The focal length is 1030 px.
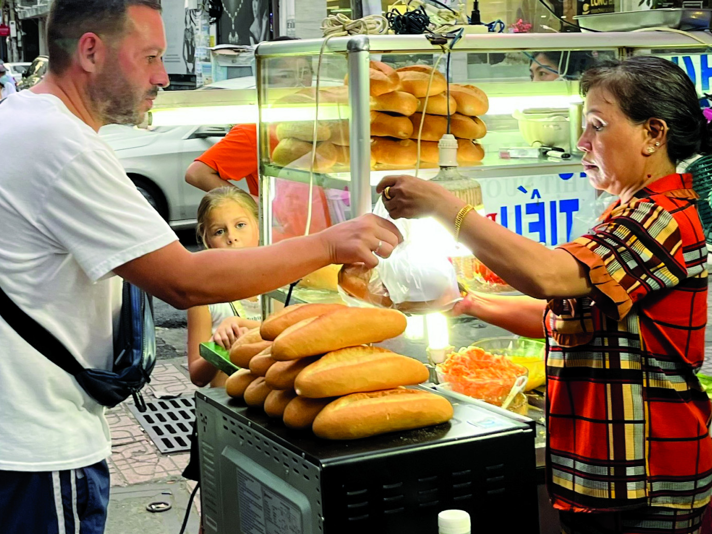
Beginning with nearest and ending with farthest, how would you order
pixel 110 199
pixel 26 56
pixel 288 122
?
pixel 110 199, pixel 288 122, pixel 26 56

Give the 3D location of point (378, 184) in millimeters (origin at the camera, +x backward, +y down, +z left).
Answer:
(-2541, -202, -56)

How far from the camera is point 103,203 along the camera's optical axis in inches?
86.9

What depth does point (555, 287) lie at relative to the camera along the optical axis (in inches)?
91.6

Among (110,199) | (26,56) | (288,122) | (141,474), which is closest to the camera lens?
(110,199)

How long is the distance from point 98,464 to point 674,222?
1.48 meters

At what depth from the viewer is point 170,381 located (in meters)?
7.35

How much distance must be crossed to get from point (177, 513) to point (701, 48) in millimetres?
3228

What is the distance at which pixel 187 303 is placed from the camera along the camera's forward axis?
7.51 feet

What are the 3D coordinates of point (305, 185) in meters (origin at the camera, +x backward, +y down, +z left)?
(-3.48, -0.27, 0.17)

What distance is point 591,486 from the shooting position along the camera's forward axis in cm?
252

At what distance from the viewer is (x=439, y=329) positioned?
335 cm

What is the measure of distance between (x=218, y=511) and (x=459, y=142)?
145 cm

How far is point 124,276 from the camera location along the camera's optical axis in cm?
227

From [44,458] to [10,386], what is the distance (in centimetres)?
18

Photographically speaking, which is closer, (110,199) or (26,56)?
(110,199)

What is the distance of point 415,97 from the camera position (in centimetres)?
318

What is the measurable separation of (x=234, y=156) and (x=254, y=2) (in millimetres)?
17811

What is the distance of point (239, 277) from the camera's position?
90.3 inches

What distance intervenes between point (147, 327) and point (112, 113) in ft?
1.73

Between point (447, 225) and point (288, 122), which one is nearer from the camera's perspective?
point (447, 225)

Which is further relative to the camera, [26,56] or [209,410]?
[26,56]

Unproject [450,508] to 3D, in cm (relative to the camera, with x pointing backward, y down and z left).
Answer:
(-206, 48, -19)
